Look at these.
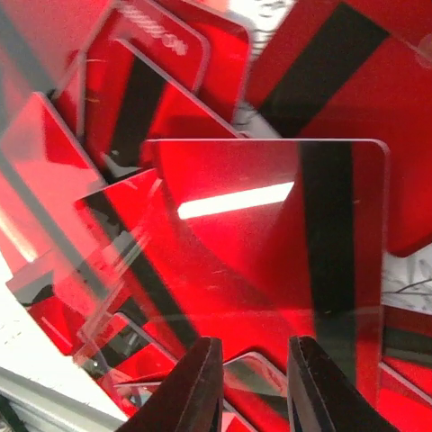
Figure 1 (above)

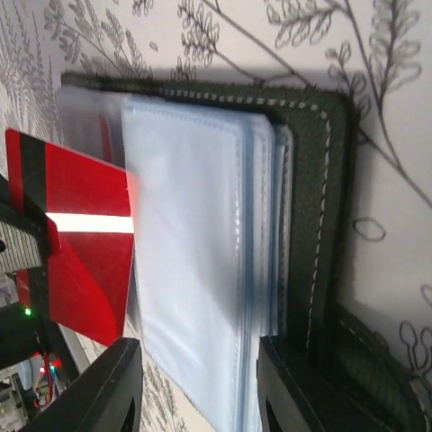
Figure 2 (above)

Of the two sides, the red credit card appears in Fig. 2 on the left.
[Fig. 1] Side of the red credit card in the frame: left.
